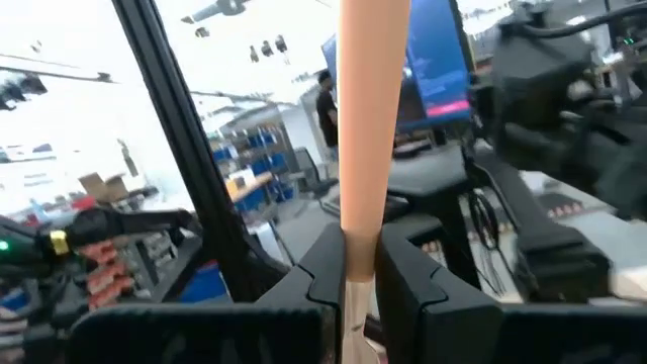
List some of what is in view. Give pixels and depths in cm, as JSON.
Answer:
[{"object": "handle", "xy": [358, 228], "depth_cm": 9.1}]

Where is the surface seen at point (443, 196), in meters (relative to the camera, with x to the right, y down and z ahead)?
(0.247, 0.027, 0.689)

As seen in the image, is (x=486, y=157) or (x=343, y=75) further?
(x=486, y=157)

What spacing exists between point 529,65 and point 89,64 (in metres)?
4.20

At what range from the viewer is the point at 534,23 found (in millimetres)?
266

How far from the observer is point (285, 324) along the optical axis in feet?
0.11

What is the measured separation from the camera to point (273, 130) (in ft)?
16.29

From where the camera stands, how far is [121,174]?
343.0 cm

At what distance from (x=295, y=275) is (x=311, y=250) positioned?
14 millimetres

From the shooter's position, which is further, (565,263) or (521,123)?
(565,263)

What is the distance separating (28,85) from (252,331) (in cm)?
430.1

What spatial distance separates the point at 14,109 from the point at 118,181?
110.5 cm

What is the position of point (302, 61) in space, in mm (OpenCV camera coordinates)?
(-332, -1712, 4527)

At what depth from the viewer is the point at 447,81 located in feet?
2.60

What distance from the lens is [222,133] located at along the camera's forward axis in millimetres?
4927

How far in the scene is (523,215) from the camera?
1.348ft

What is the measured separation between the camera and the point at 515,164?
304mm

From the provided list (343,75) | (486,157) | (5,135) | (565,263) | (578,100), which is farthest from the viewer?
(5,135)
